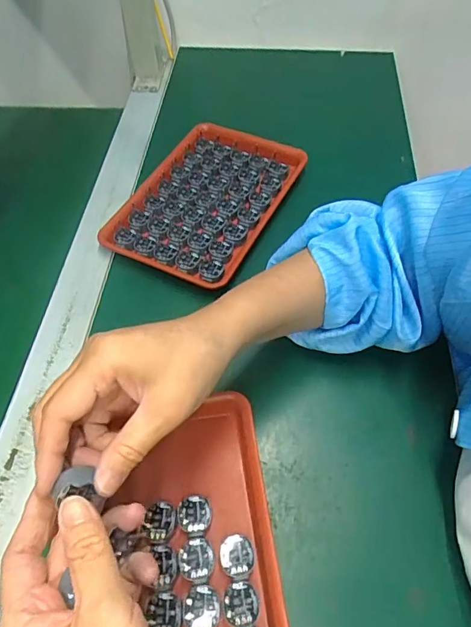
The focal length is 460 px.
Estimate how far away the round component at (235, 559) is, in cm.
33.2
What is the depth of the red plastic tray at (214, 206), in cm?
53.1
